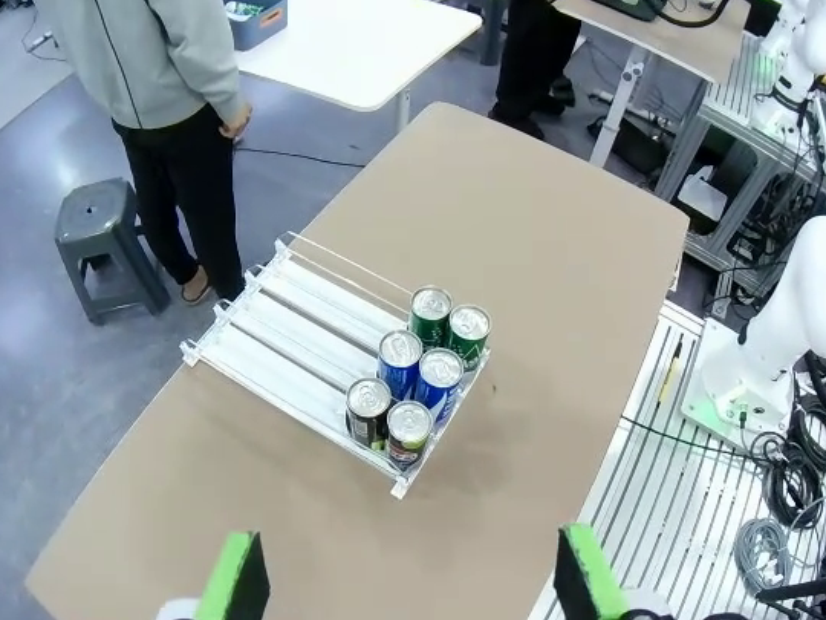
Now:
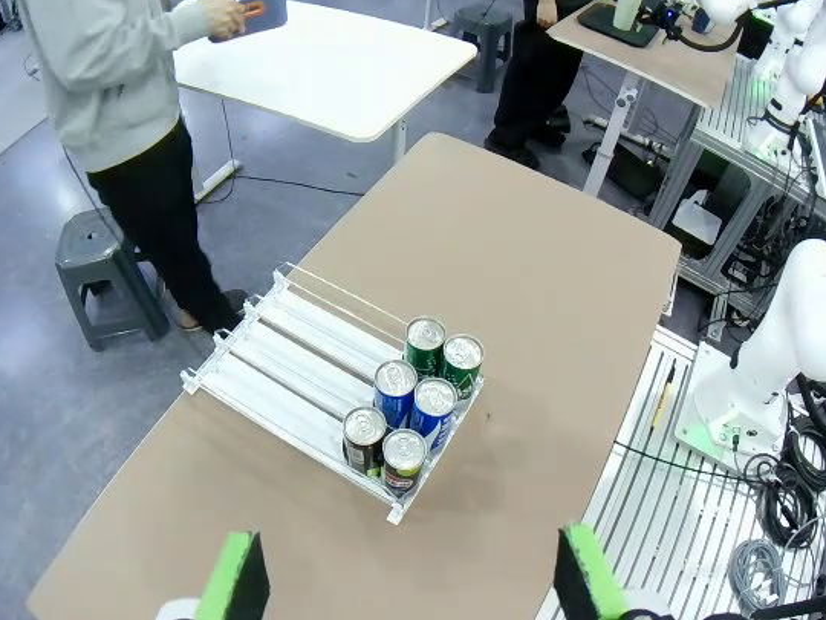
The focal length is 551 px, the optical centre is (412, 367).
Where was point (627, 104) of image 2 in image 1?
[634, 78]
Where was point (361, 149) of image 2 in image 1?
[364, 119]
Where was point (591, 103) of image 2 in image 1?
[595, 76]
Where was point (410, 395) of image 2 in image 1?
[415, 366]
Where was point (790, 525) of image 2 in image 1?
[796, 505]
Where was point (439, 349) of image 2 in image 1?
[445, 320]
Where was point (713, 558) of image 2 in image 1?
[719, 535]
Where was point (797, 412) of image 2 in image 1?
[804, 391]
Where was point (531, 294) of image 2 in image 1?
[538, 266]
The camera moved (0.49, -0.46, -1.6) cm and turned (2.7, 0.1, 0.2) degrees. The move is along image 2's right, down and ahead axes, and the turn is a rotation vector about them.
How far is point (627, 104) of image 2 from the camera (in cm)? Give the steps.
In image 1: (634, 78)
Lens distortion: too large to triangulate
Estimated depth ~ 159.7 cm
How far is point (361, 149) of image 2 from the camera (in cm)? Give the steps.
In image 1: (364, 119)
Lens distortion: too large to triangulate
Estimated depth ~ 241.2 cm
